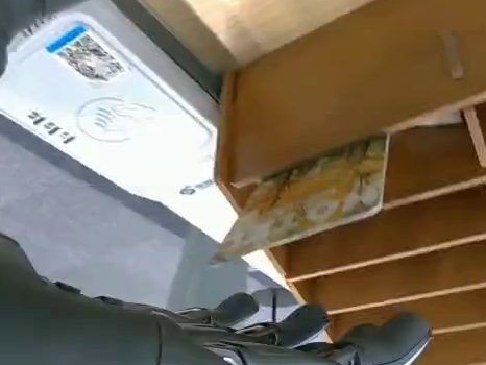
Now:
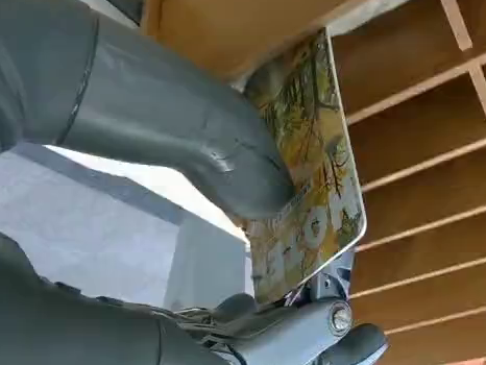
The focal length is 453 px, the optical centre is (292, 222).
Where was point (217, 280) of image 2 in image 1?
[219, 296]
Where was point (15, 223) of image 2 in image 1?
[25, 221]
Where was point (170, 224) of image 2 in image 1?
[176, 237]
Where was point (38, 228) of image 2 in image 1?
[47, 228]
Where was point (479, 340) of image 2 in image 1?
out of view
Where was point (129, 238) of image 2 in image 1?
[135, 245]
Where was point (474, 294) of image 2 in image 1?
[471, 353]
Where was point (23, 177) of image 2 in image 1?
[40, 178]
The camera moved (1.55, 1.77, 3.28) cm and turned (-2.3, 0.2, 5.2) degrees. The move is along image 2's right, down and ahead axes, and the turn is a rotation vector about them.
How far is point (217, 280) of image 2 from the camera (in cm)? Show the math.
Same point in image 1: (219, 296)
Lens distortion: small
Without the rotation = (219, 296) rotated by (2.3, -0.2, -5.2) degrees = (224, 284)
Shift in x = 224 - 217 = 7 px, too small to triangulate
Depth by eye ≈ 142.9 cm
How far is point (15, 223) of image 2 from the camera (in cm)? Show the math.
Same point in image 1: (25, 221)
Lens distortion: small
Without the rotation = (25, 221) rotated by (2.3, -0.2, -5.2) degrees = (23, 227)
Shift in x = 23 - 15 = 8 px, too small to triangulate
Depth by eye ≈ 183.6 cm
